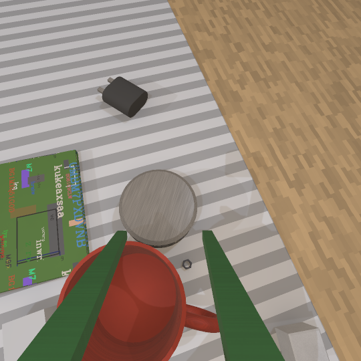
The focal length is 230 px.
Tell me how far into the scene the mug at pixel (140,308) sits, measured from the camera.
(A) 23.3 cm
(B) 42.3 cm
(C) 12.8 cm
A
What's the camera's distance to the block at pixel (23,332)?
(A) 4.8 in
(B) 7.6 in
B
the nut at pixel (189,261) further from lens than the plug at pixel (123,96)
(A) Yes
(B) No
B
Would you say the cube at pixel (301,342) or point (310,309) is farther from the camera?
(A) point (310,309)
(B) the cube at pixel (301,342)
A
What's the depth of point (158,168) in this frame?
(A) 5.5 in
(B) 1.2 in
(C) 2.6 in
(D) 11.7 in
D
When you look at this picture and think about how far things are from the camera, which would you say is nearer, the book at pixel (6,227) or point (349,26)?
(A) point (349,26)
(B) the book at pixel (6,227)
B
